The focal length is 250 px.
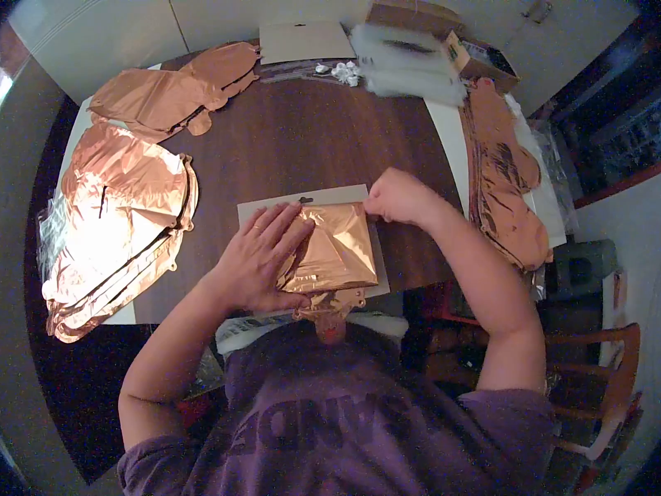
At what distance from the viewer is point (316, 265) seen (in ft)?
1.097

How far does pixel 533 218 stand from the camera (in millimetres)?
412

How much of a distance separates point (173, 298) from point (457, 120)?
0.594m

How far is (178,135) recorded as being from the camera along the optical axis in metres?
0.356

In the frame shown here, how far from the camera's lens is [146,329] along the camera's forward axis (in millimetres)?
301

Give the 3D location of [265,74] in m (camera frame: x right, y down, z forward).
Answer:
(-0.123, -0.331, 0.391)

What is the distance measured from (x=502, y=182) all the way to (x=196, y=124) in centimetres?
58.9

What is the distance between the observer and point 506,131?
433mm

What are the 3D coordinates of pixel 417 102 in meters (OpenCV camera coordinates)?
(0.170, -0.281, 0.416)

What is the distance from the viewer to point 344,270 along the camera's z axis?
0.329 meters

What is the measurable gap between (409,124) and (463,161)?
122 millimetres

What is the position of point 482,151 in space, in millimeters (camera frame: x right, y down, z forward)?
(305, -189, 413)

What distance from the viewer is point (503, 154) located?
423 mm

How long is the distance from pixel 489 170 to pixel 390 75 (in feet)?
0.879

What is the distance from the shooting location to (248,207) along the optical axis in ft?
1.122

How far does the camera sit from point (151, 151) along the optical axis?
340 millimetres
